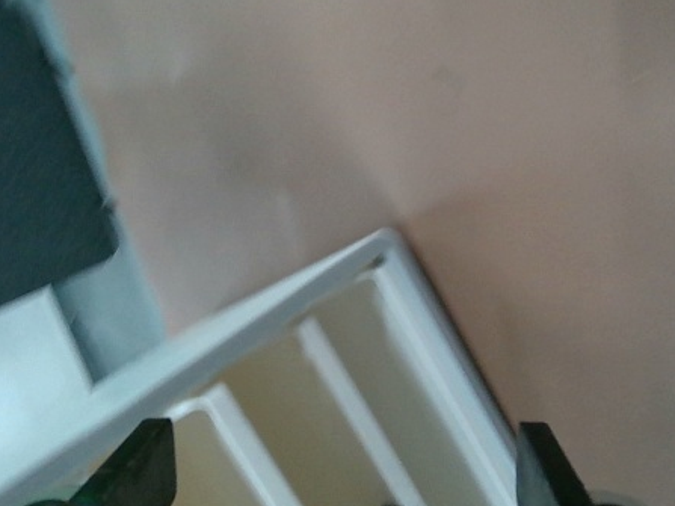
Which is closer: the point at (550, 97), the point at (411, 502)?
the point at (550, 97)
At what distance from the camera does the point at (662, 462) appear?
about 313mm
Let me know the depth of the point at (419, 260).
about 385mm
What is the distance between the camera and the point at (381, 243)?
about 368mm
